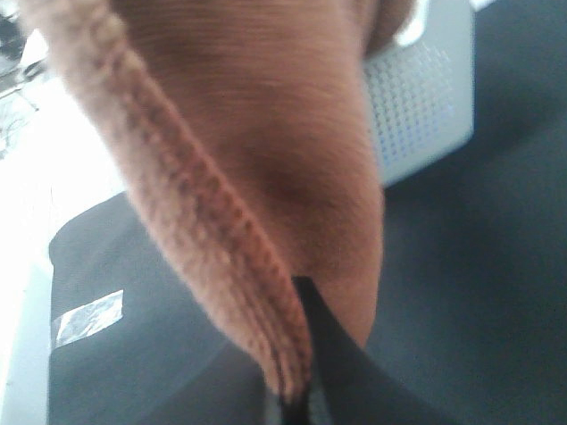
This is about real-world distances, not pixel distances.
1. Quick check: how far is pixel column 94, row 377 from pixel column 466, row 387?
10.8 inches
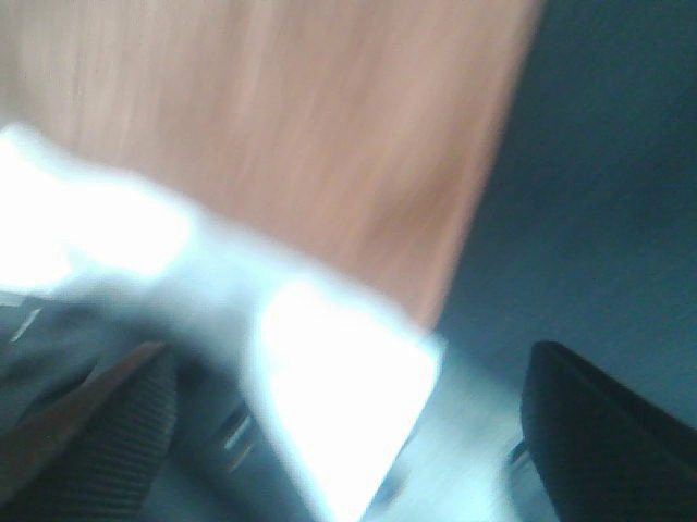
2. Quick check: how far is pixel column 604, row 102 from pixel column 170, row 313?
8.4 inches
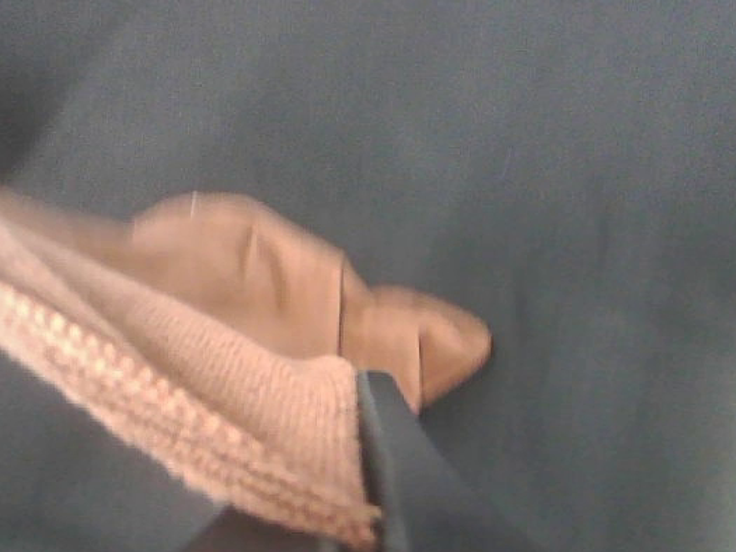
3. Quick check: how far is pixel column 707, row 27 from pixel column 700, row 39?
0.5 inches
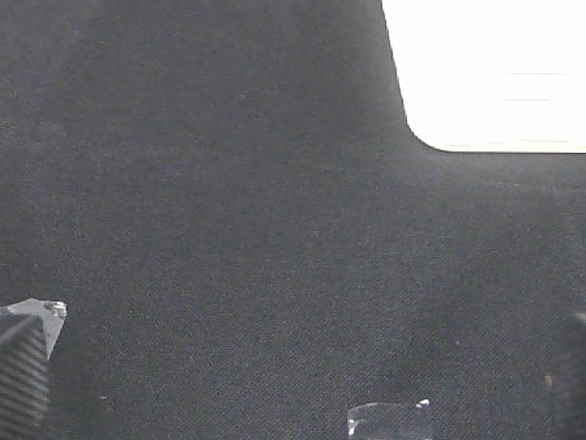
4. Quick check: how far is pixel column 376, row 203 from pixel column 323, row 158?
1.9 inches
